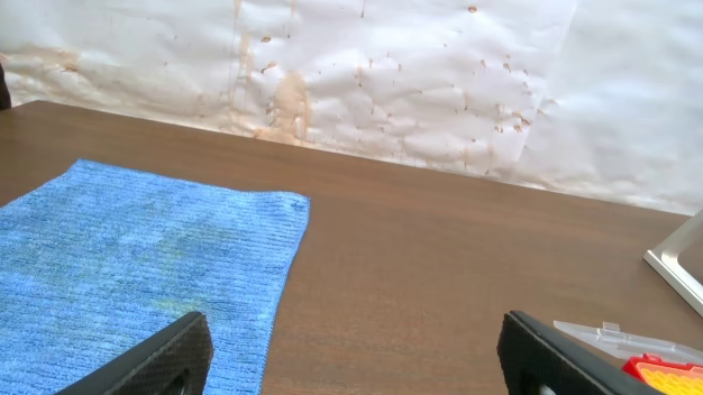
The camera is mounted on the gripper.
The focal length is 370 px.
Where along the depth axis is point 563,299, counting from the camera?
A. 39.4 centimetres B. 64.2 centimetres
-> A. 39.4 centimetres
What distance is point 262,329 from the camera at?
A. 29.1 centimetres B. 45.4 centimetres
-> A. 29.1 centimetres
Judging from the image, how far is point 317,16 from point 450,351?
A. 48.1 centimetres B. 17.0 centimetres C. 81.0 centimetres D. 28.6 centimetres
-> A. 48.1 centimetres
